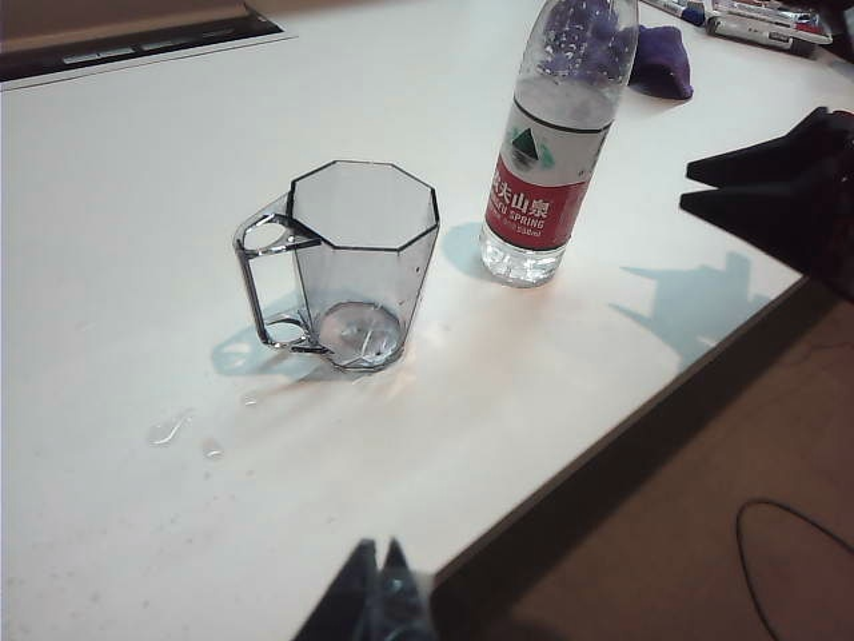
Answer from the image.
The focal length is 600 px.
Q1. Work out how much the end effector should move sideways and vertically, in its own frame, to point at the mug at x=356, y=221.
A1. left 1.6 in, down 1.6 in

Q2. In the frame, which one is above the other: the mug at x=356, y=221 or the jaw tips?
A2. the mug at x=356, y=221

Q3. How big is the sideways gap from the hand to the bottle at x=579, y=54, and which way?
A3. right 3.2 in

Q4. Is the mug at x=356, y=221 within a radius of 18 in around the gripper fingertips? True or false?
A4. true

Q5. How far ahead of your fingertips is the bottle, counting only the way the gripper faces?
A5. 11.3 in

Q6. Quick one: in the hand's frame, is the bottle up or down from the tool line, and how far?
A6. up 1.9 in

